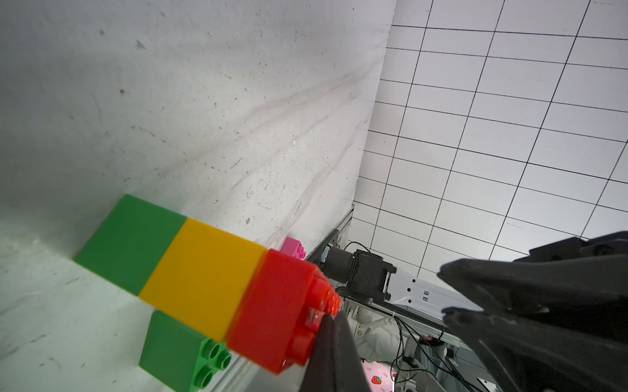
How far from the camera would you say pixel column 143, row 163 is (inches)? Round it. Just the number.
4
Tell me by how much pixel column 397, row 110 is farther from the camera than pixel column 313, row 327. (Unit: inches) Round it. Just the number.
22
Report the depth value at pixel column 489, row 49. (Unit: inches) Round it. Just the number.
22
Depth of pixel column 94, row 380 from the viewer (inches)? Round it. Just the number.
4
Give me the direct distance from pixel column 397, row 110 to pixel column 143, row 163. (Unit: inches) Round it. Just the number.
25
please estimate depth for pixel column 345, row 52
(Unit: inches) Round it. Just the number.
13
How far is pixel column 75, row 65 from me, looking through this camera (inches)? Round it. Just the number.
3
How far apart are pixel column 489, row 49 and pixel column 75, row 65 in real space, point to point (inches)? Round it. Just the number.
29
